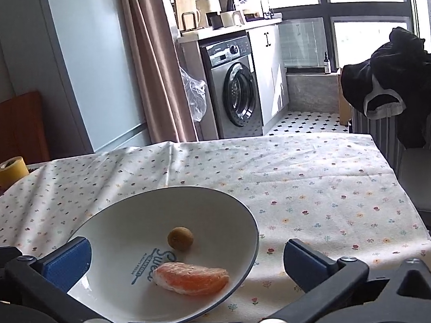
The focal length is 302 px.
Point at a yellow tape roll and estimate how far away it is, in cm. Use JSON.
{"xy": [11, 171], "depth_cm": 60.0}
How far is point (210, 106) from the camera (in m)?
1.750
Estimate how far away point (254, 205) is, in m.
0.369
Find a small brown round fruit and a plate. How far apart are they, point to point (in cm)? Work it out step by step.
Small brown round fruit: pixel (179, 239), depth ≈ 31.3 cm
Plate: pixel (241, 216), depth ≈ 30.2 cm
Difference across the image ≈ 6.9 cm
Depth difference = 31.3 - 30.2 = 1.1 cm
Straight-line distance = sqrt(difference across the image^2 + depth difference^2) = sqrt(6.9^2 + 1.1^2) = 7.0 cm
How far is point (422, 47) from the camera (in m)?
0.803
